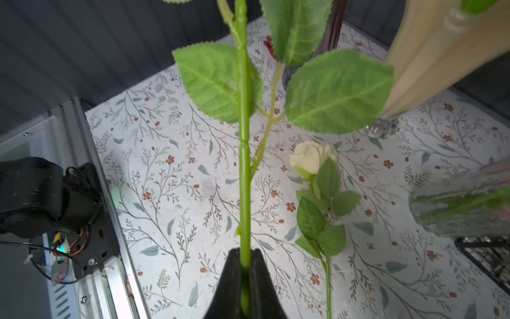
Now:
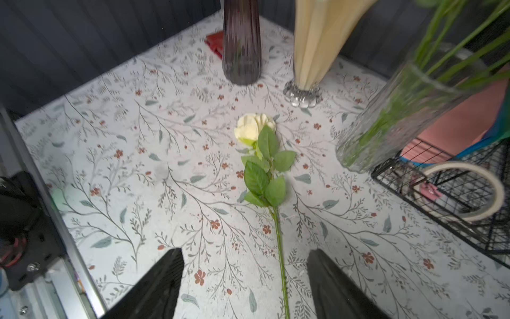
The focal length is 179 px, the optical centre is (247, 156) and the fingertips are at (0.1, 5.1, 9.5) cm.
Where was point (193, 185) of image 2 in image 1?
[239, 208]
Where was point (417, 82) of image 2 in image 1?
out of view
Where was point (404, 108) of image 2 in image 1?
out of view
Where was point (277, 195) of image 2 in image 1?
[333, 245]
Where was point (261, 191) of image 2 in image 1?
[314, 235]
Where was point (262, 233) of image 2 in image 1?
[310, 282]
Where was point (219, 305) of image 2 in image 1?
out of view
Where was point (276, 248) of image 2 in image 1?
[324, 304]
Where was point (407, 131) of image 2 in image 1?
out of view
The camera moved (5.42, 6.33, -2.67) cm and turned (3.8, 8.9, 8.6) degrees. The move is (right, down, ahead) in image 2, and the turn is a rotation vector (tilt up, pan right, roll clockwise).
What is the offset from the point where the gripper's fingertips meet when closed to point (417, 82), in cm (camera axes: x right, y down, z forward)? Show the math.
Same point in image 1: out of view, so can't triangulate
Estimated depth ≈ 19.4 cm
Right of the camera ≈ 18.6 cm
Down from the camera ≈ -7.5 cm
From the fingertips = (right, down, depth) − fingertips = (18.6, -7.5, 19.4) − (0.1, 5.1, 9.5) = (18.5, -12.6, 9.9) cm
Between the fingers? no
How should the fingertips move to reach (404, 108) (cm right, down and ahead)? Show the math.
Same point in image 1: out of view, so can't triangulate
Estimated depth ≈ 21.7 cm
Right of the camera ≈ 19.2 cm
Down from the camera ≈ -5.4 cm
From the fingertips = (right, down, depth) − fingertips = (19.2, -5.4, 21.7) − (0.1, 5.1, 9.5) = (19.1, -10.5, 12.2) cm
Between the fingers? no
